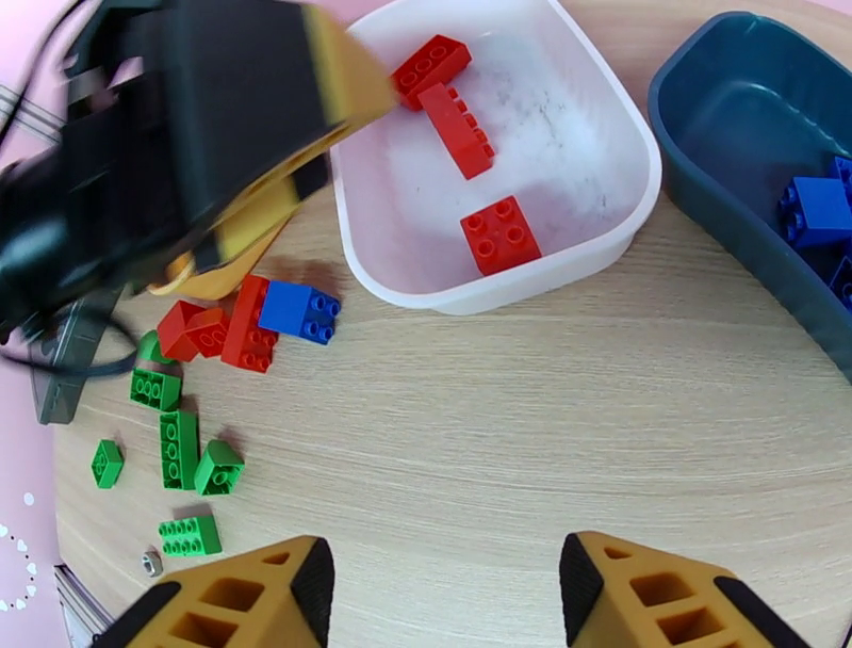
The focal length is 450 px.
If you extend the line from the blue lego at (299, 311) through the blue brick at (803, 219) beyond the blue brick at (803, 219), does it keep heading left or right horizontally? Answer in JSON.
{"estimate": "right"}
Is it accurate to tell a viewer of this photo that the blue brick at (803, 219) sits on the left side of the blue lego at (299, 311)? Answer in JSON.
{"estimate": "no"}
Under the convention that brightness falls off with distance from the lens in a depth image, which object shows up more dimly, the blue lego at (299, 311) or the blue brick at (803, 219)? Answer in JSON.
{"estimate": "the blue lego"}
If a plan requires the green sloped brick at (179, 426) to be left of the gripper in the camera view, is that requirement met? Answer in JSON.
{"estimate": "yes"}
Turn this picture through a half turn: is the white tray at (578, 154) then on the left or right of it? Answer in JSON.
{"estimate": "left"}
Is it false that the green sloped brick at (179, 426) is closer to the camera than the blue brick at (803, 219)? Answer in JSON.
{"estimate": "yes"}
